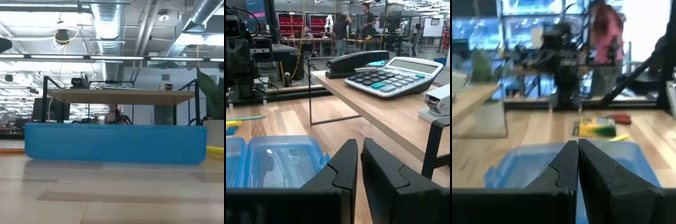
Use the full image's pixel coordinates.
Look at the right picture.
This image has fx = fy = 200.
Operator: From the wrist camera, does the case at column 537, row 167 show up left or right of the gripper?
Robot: left
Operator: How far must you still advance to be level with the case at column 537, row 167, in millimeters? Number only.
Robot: 262
